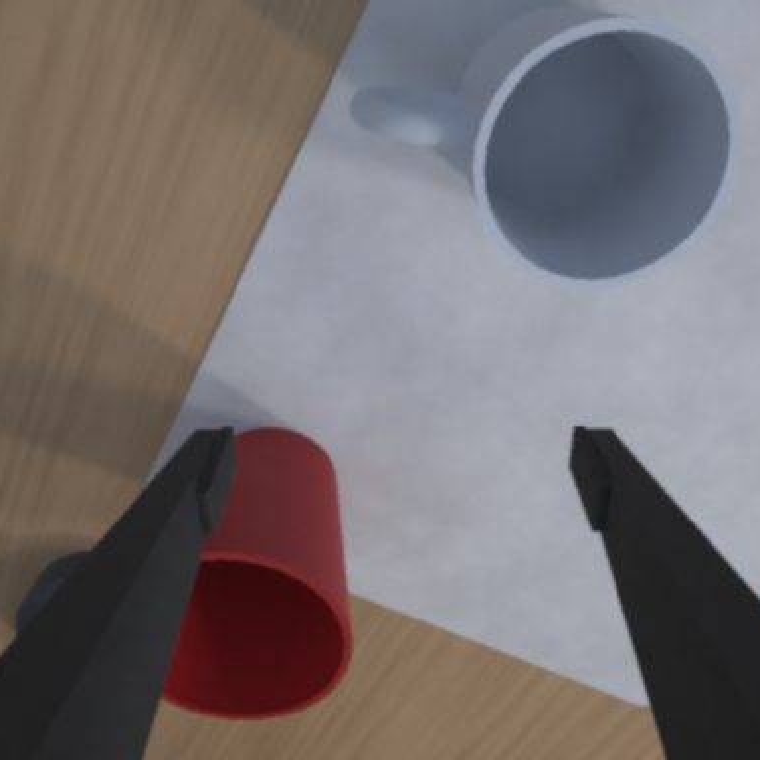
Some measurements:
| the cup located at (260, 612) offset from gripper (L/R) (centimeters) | 6.3 left |
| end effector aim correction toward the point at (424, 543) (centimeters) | 1.1 right, then 17.4 down |
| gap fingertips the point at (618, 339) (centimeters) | 20.5 |
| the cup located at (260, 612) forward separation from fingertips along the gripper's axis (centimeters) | 12.1 |
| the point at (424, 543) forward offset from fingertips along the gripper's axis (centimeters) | 17.3 |
